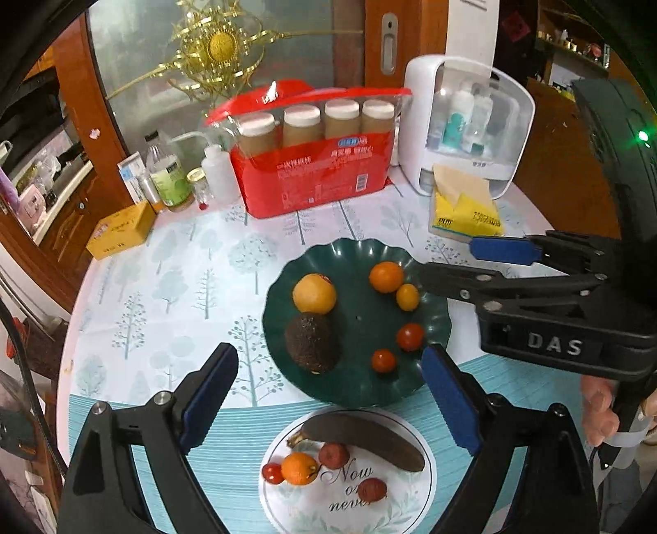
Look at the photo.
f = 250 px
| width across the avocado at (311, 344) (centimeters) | 5.2 |
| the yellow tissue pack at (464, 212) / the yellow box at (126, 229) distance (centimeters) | 66.0 |
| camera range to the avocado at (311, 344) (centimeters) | 25.8 |
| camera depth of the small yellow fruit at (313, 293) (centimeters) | 30.2 |
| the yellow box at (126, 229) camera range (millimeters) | 408 |
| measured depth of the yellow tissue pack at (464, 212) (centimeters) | 36.9 |
